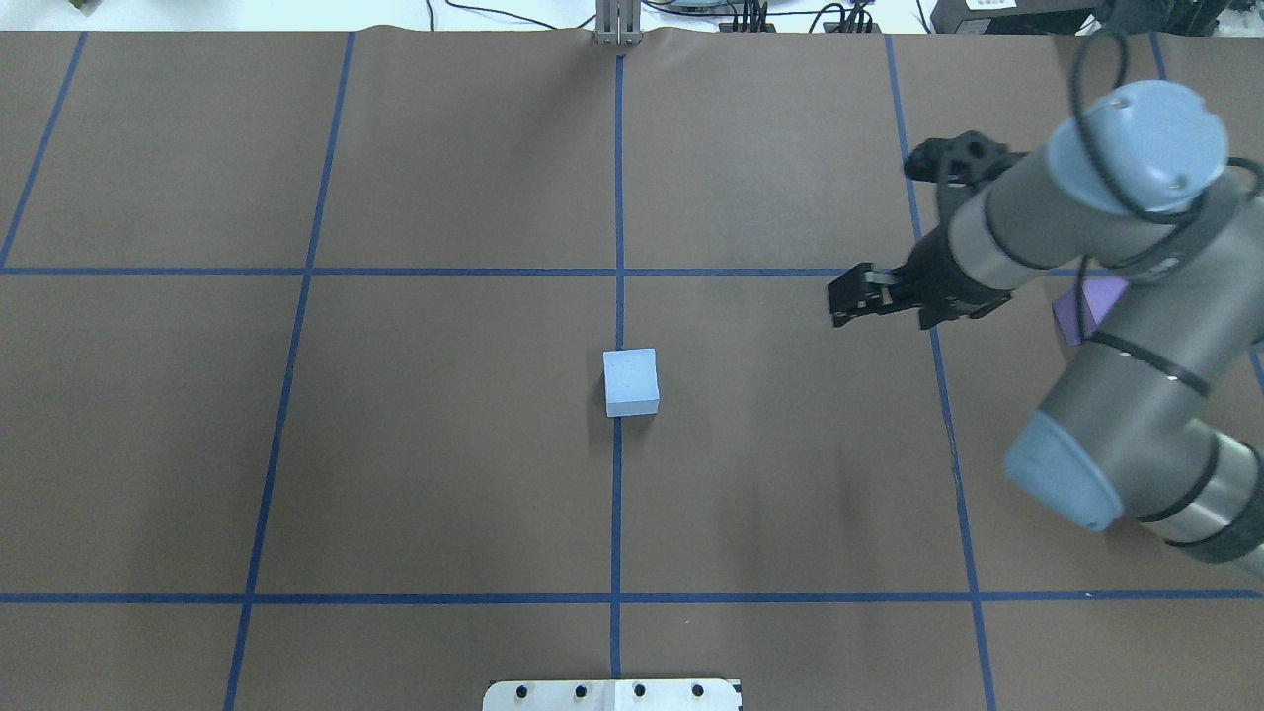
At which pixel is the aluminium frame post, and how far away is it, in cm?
(617, 22), 99.1 cm
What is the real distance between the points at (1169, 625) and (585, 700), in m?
0.644
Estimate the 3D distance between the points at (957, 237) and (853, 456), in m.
0.378
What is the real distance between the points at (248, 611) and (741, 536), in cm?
54.3
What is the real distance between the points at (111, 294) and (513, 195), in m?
0.523
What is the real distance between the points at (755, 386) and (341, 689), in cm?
56.5
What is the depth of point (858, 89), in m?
1.011
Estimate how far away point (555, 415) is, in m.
0.827
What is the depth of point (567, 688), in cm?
71.3
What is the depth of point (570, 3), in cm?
120.4
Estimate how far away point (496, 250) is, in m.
0.908
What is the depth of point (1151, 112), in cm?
37.8
